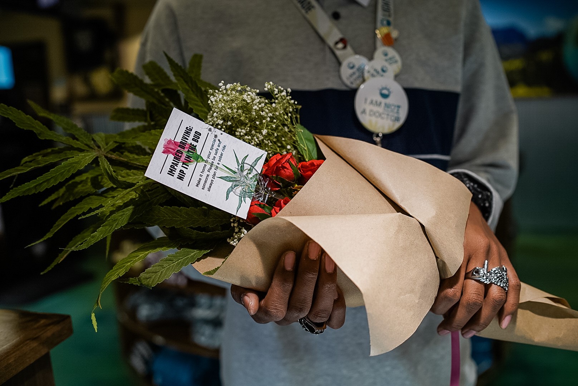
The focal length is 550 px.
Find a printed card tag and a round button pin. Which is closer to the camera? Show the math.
Printed card tag: pixel (207, 164), depth ~ 44.3 cm
Round button pin: pixel (381, 105), depth ~ 57.9 cm
Compare the depths: 44.3 < 57.9
Closer to the camera: printed card tag
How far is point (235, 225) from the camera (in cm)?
45.8
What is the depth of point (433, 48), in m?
0.614
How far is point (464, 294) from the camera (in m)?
0.472
